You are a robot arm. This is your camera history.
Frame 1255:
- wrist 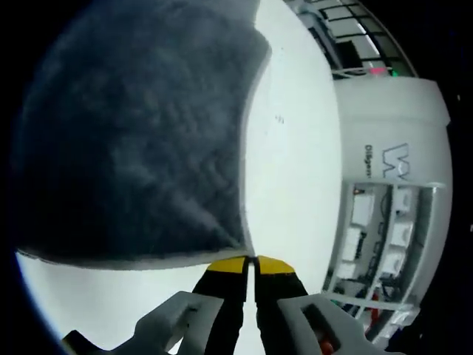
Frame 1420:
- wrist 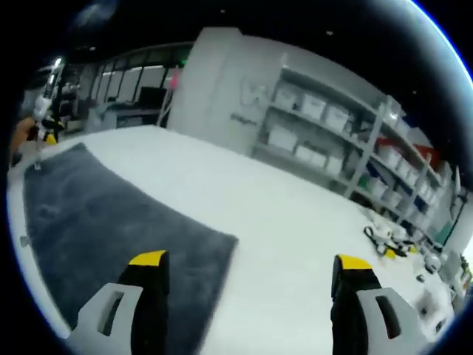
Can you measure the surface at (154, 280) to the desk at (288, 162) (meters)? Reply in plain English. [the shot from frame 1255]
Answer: They're about 0.26 meters apart.
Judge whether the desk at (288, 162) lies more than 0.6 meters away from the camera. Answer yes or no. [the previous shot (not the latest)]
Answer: No.
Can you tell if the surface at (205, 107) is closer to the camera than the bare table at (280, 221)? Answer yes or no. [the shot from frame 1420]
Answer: No.
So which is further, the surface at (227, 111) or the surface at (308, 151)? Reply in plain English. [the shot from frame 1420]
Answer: The surface at (227, 111), I'd say.
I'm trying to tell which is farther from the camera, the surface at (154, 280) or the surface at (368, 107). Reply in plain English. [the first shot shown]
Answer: The surface at (368, 107) is the farther one.
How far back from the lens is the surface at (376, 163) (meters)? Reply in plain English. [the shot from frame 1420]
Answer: Somewhere near 2.17 meters.
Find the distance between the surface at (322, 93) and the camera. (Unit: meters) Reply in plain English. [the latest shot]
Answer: Somewhere near 1.92 meters.
